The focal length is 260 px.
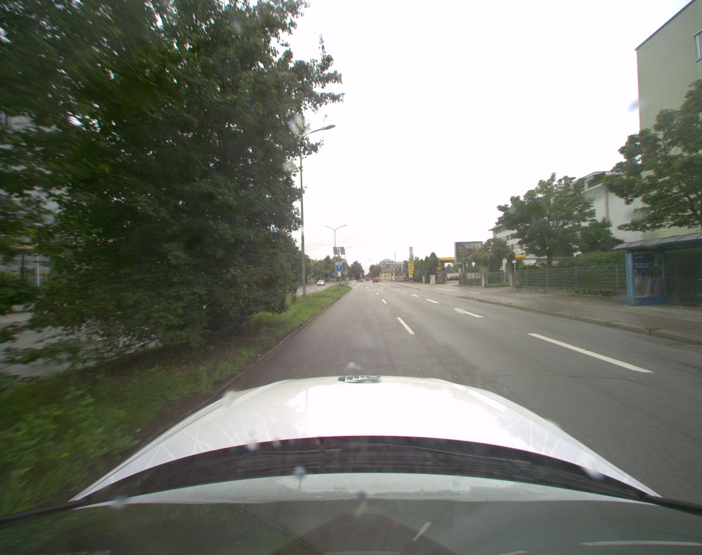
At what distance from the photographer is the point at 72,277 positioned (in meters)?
4.10

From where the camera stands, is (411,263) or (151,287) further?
(411,263)

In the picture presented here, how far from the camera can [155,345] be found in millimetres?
4493

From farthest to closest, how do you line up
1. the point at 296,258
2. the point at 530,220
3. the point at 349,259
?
the point at 296,258 > the point at 349,259 > the point at 530,220

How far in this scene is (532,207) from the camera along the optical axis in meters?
18.2

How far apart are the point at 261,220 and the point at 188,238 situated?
196 cm

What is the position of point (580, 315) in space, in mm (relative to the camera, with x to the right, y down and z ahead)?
(8281, 1439, 9701)

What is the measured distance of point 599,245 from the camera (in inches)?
1373

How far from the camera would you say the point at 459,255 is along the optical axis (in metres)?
36.7

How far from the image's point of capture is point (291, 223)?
21.0 ft

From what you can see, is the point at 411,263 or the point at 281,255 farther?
the point at 411,263

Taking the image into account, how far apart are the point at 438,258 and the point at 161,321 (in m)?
61.4

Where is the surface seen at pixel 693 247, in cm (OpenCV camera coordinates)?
(1258, -105, 978)

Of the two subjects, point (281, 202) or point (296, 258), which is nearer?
point (281, 202)

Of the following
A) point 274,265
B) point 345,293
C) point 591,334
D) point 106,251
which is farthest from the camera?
point 345,293

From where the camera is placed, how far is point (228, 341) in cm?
526

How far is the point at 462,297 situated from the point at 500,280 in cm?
1073

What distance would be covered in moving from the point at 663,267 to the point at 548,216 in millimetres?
10381

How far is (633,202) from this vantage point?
11.7 m

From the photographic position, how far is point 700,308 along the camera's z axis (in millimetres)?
9506

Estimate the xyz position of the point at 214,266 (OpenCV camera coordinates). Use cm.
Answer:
(-258, -17, 480)

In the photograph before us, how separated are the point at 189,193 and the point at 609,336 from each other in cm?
977

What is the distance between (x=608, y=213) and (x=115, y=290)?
59701 mm
